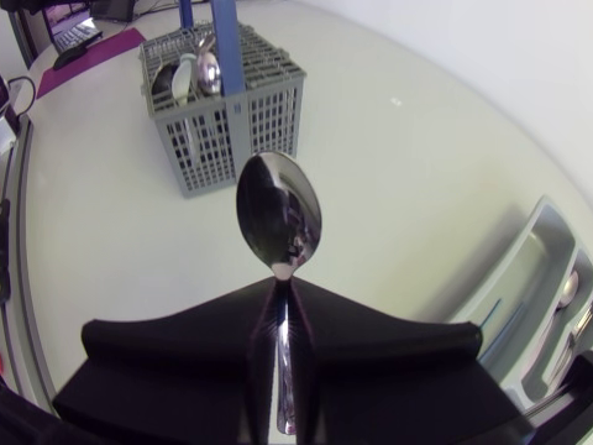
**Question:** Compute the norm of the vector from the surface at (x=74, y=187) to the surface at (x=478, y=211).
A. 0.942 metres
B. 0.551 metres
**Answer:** B.

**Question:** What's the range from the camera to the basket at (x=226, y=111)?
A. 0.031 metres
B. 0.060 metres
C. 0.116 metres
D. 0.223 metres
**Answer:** D.

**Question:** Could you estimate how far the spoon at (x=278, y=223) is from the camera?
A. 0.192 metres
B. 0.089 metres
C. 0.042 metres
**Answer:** B.

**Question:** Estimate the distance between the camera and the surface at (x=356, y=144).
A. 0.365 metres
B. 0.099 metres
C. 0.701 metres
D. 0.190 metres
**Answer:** A.

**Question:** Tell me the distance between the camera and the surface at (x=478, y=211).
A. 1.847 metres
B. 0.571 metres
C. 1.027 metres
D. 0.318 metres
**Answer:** D.

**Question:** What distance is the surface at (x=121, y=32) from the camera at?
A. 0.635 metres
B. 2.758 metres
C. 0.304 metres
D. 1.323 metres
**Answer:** A.

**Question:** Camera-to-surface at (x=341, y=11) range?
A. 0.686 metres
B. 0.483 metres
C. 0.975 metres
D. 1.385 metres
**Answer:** A.

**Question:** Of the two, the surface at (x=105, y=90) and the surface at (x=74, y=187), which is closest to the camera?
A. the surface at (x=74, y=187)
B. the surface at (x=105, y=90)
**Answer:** A.

